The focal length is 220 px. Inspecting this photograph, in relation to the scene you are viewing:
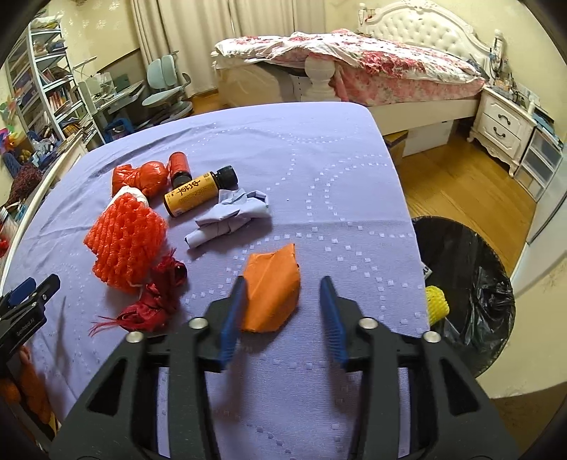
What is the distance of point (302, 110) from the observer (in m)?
0.297

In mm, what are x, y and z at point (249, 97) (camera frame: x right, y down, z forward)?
(-230, -865, 1242)

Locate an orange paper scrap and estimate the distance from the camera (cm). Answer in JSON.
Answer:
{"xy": [271, 290], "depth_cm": 11.3}

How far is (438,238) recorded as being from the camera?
0.316 metres

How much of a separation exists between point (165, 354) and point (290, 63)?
801 millimetres

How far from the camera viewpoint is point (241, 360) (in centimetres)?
10.9

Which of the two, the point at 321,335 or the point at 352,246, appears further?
the point at 352,246

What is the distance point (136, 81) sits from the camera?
1.753 meters

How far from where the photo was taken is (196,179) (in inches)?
7.24

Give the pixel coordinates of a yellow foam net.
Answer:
[437, 304]

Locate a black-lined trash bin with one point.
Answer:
(467,297)

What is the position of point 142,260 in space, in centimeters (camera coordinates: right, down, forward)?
(-10.3, 2.3, 13.2)

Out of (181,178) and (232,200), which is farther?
(181,178)

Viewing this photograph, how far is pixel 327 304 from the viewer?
9.3 centimetres

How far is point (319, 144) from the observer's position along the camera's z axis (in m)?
0.230

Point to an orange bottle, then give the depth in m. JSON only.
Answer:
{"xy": [198, 191], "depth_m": 0.181}

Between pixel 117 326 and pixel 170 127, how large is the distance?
353 millimetres

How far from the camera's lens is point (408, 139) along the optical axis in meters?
1.024

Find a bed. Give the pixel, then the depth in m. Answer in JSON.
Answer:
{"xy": [354, 71], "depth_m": 0.553}

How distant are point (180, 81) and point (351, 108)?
8.089ft

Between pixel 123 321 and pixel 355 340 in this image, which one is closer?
pixel 355 340

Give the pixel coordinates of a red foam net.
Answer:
(126,243)

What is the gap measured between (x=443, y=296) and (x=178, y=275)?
362 millimetres
